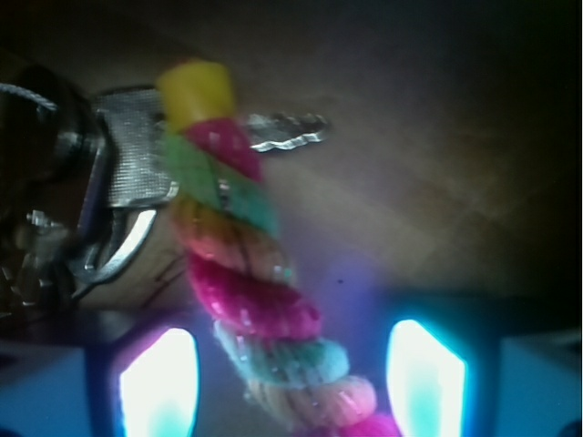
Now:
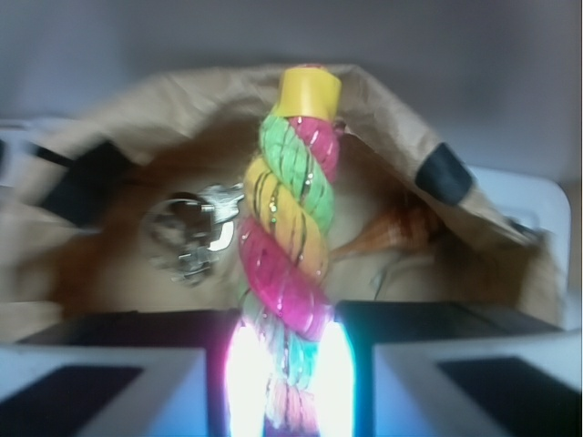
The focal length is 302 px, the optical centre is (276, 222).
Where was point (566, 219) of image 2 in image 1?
out of view
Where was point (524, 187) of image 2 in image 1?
out of view
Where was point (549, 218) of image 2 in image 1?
out of view
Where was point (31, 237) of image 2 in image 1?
out of view
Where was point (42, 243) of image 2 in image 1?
out of view
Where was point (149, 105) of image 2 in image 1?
out of view
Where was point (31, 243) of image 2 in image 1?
out of view
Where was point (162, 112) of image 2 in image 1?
out of view
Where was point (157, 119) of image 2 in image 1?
out of view
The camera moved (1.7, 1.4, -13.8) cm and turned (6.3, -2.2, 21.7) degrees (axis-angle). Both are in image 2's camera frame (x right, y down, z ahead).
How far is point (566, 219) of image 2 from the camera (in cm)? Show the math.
In image 1: out of view, so can't triangulate
Depth: about 21.1 cm
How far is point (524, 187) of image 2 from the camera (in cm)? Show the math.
In image 1: out of view, so can't triangulate
Depth: about 21.1 cm
